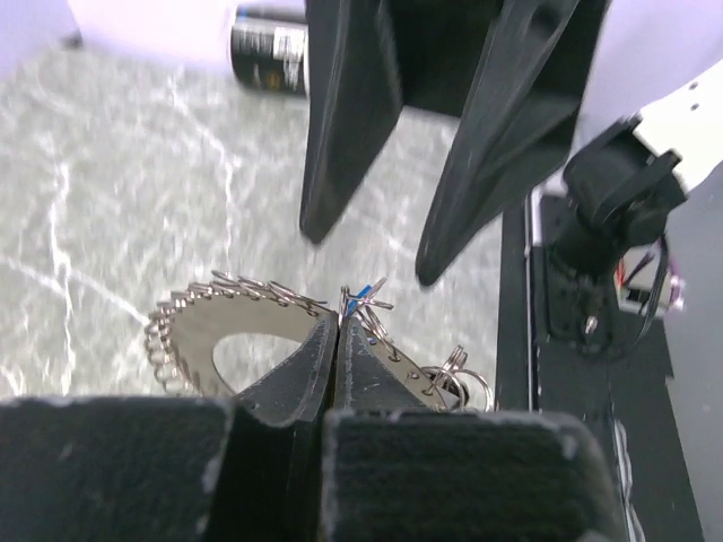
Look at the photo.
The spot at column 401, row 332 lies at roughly 407 millimeters from the camera.
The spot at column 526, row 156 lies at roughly 155 millimeters from the camera.
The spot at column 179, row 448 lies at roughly 32 millimeters from the camera.
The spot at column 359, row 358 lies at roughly 103 millimeters from the camera.
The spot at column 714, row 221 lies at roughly 524 millimeters from the camera.
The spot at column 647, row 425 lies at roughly 364 millimeters from the camera.
